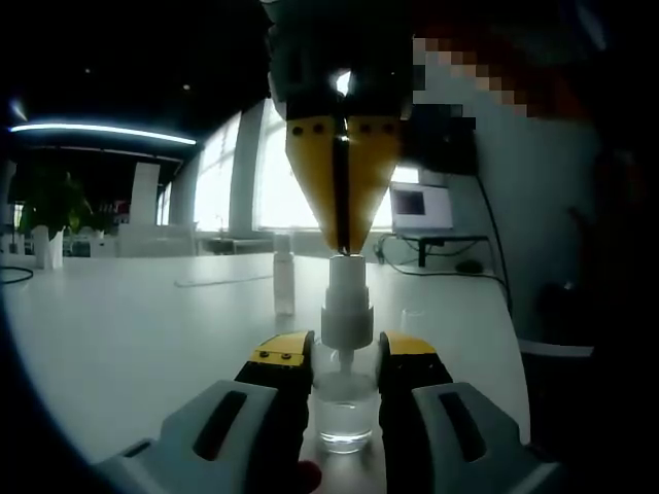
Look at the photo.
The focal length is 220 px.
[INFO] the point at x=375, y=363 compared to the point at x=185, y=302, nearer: the point at x=375, y=363
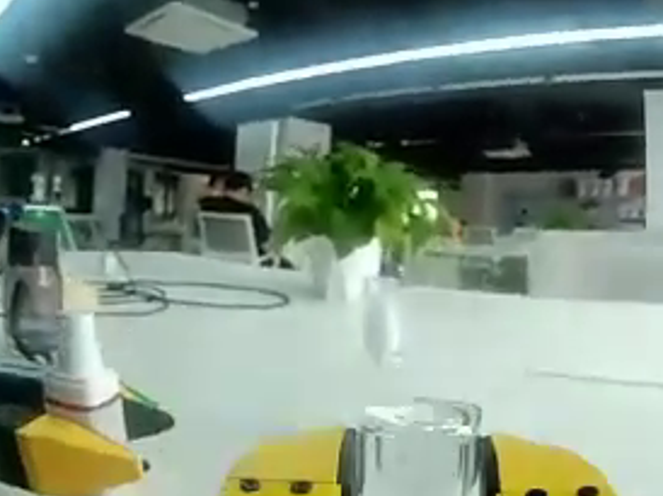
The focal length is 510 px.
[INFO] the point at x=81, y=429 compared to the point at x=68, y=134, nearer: the point at x=81, y=429
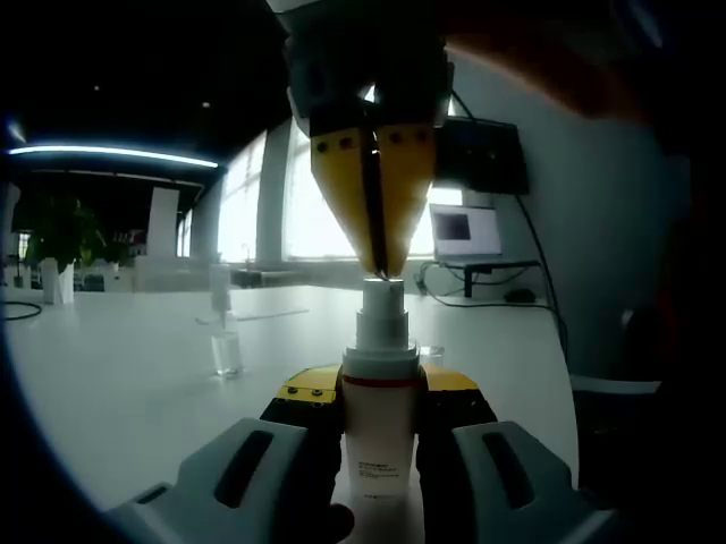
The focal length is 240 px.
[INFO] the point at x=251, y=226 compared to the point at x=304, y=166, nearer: the point at x=304, y=166
